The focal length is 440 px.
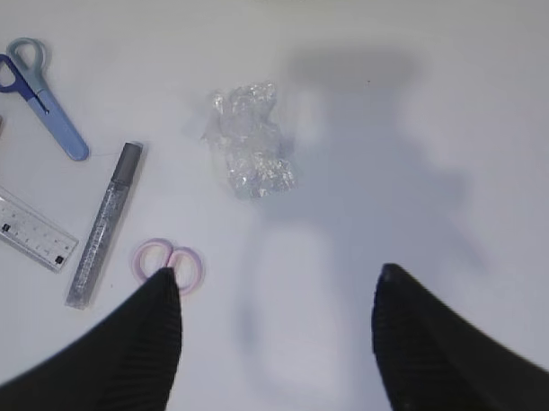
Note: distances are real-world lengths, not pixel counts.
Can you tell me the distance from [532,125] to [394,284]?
10.78 inches

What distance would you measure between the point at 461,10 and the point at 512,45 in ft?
0.152

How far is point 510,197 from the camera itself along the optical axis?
313 millimetres

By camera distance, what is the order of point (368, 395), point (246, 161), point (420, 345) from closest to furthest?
1. point (420, 345)
2. point (368, 395)
3. point (246, 161)

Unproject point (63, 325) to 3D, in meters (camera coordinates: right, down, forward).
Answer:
(-0.161, 0.091, 0.344)

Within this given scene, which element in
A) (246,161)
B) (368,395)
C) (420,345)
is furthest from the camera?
(246,161)

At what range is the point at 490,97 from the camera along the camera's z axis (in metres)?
0.322

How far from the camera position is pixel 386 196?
1.064ft

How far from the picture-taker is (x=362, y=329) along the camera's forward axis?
0.316m

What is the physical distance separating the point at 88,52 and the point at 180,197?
0.150 meters

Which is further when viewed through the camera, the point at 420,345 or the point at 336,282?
the point at 336,282

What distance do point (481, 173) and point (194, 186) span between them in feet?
0.699

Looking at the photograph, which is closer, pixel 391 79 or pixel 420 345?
pixel 420 345

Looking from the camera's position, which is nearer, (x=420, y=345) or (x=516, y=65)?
(x=420, y=345)

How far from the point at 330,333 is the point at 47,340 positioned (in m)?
0.214

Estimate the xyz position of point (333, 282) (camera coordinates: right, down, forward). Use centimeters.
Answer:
(4.3, 5.6, 32.2)

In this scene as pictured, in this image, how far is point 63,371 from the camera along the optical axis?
0.241 feet

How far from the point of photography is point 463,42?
330 mm

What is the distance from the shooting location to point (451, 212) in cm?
31.7

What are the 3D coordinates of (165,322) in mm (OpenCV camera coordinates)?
(-25, 27, 105)

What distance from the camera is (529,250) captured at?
12.10 inches

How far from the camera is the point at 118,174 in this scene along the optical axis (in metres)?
0.341
